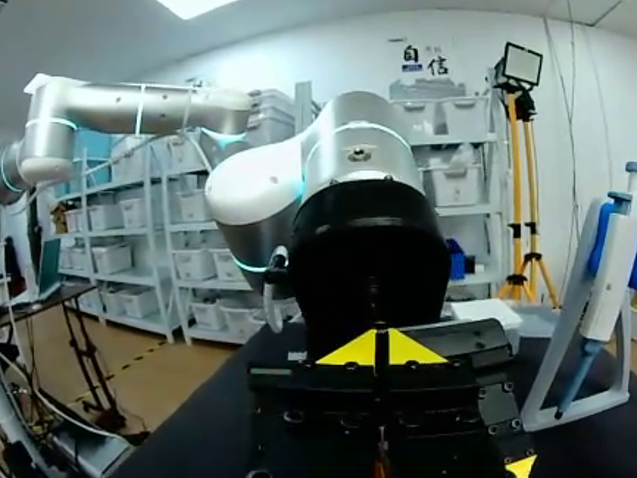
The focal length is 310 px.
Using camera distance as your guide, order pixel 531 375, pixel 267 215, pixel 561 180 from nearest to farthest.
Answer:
pixel 267 215 → pixel 531 375 → pixel 561 180

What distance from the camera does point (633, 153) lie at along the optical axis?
1577 millimetres

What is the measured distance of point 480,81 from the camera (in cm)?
193.1

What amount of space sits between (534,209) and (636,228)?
1882 millimetres

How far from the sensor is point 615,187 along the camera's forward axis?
169.1cm

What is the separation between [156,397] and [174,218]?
1446mm

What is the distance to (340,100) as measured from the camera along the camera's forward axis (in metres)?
0.302

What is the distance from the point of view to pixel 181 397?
1584 mm

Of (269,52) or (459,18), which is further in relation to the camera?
(269,52)

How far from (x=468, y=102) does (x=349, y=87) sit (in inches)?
40.34

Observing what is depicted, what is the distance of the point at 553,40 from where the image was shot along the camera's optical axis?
166.8 cm

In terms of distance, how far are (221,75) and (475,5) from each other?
7.682 feet

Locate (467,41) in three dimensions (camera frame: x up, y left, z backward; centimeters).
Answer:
(159.5, -111.7, -191.0)

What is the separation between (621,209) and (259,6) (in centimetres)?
268.2

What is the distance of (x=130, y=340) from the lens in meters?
2.388

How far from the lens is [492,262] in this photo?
5.980 ft

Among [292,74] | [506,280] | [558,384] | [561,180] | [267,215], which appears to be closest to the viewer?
[267,215]

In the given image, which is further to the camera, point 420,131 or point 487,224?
point 487,224

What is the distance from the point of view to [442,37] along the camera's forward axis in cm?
196.2

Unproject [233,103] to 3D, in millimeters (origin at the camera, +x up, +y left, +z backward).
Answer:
(270, 186, -580)

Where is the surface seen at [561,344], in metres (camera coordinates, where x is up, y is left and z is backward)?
(-0.116, -0.239, -0.231)

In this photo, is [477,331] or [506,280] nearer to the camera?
[477,331]

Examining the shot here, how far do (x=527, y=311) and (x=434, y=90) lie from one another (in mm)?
2036
